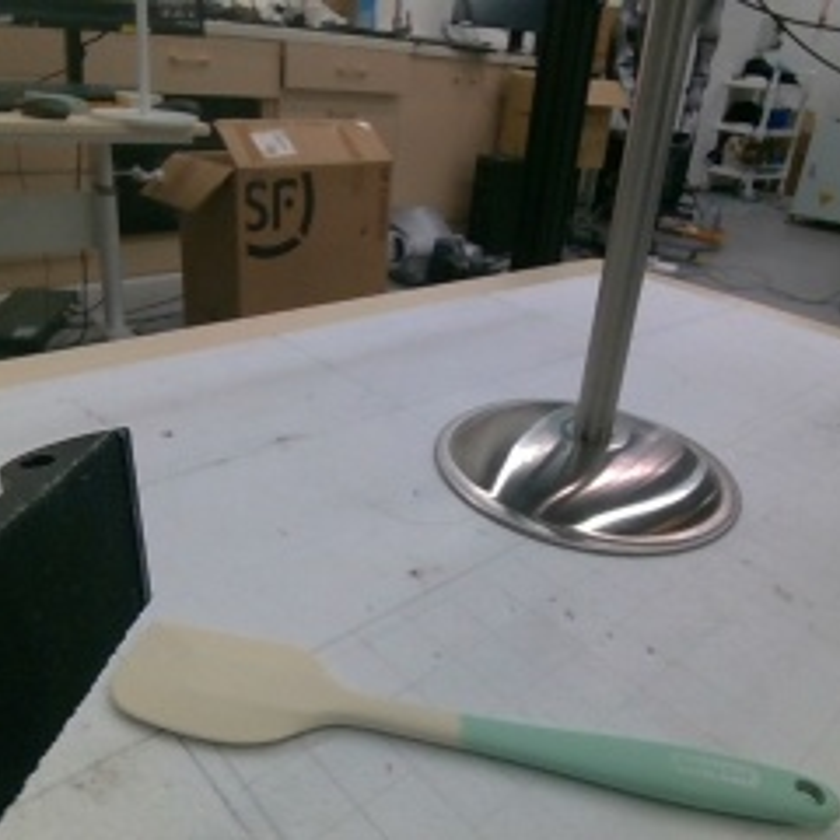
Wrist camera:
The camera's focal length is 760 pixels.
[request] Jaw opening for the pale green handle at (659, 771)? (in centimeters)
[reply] ~1.7 centimetres
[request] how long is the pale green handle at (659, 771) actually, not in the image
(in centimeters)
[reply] ~10.8 centimetres
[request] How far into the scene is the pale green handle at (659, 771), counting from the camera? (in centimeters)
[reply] ~21.9 centimetres
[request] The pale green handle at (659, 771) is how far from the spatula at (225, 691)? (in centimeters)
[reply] ~13.1 centimetres
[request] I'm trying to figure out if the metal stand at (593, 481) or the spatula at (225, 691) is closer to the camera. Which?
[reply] The spatula
